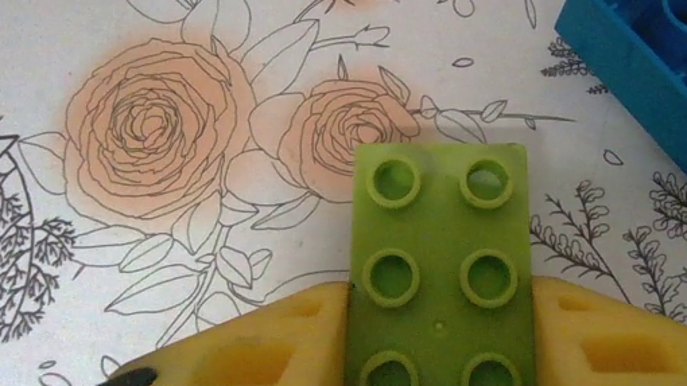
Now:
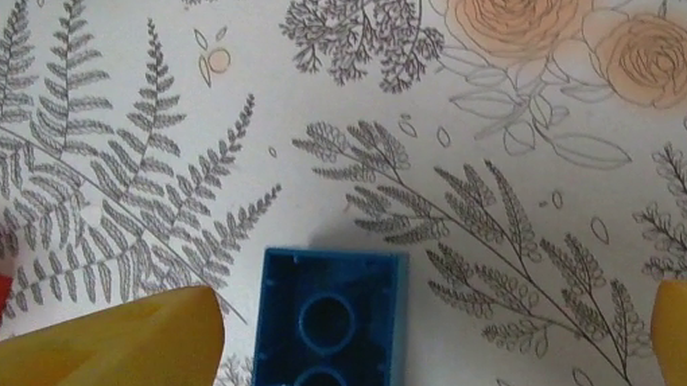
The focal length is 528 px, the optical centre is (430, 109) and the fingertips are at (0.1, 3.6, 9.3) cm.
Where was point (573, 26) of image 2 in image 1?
[239, 135]
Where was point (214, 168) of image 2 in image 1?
out of view
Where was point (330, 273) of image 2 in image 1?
out of view
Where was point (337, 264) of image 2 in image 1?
out of view
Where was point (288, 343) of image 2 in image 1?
out of view
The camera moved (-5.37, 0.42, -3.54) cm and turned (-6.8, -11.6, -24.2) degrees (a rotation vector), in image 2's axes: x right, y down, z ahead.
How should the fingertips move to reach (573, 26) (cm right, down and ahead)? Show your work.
In image 1: (239, 135)
Lens distortion: small
With the camera's turn undone = (239, 135) rotated by (6.8, 11.6, 24.2) degrees = (368, 18)
Parallax in x = 368 - 573 = -205 px
Pixels from centre = 368 - 430 = -62 px
Depth = (focal length · move right - pixels from centre · move ahead) / parallax = (528 · (-5.37) - (-62) · (-3.54)) / (-205) = (-2835.36 - 219.48) / (-205) = -3054.84 / (-205) = 14.9 cm
Right of the camera = (x - centre x) · depth / focal length = (573 - 430) · 14.9 / 528 = 4.0 cm
Down from the camera = (y - centre y) · depth / focal length = (26 - 109) · 14.9 / 528 = -2.3 cm
Offset = (right, down, depth) - fingertips = (4.0, -2.3, 14.9) - (0.1, 3.6, 9.3) = (3.9, -5.9, 5.6) cm
Would the fingertips close on that exact spot? no
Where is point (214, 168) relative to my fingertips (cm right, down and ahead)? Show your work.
In image 1: out of view, so can't triangulate
Depth ≈ 15.1 cm
Right of the camera = (x - centre x) · depth / focal length = (214 - 430) · 15.1 / 528 = -6.2 cm
Down from the camera = (y - centre y) · depth / focal length = (168 - 109) · 15.1 / 528 = 1.7 cm
Offset = (right, down, depth) - fingertips = (-6.2, 1.7, 15.1) - (0.1, 3.6, 9.3) = (-6.3, -1.9, 5.8) cm
Would the fingertips close on that exact spot? no
